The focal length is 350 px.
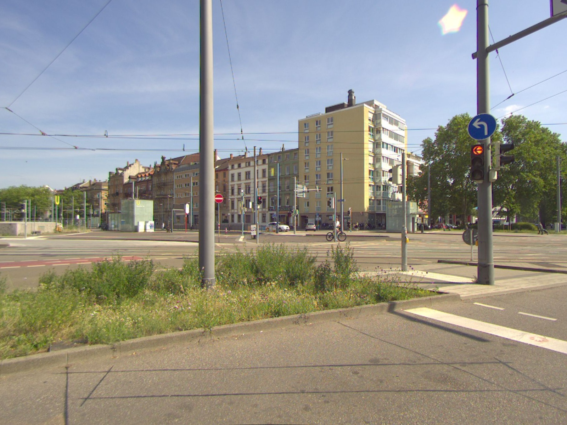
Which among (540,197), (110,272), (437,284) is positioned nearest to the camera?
(110,272)

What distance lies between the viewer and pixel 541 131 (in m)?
70.2

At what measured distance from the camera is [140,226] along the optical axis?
149 ft

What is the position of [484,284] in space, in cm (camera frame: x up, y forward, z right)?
(-154, 787, 445)

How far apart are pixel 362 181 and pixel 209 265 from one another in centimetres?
6107

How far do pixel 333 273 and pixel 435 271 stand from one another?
4214 millimetres

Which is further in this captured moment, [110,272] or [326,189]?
[326,189]

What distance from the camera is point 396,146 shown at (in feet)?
245

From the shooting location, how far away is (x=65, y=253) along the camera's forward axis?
14.4 meters

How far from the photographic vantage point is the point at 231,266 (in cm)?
707

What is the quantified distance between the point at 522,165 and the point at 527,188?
4297mm

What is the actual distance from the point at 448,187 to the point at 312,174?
26.3 meters

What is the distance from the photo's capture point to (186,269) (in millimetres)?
7796

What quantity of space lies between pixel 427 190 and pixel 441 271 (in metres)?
54.5

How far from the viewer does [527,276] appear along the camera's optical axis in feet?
29.7

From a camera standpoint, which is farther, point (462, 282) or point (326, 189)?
point (326, 189)

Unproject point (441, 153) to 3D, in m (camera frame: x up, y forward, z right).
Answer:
(10.77, 67.91, 30.19)

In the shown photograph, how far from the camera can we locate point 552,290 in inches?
295

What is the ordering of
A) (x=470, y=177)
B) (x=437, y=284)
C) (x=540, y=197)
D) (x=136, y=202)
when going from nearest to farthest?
(x=437, y=284)
(x=470, y=177)
(x=136, y=202)
(x=540, y=197)

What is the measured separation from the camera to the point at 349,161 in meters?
67.6

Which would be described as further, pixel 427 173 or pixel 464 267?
pixel 427 173

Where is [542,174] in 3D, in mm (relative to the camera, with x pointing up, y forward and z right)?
(5947, 58618, 42395)

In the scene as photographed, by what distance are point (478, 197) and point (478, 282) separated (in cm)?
7113
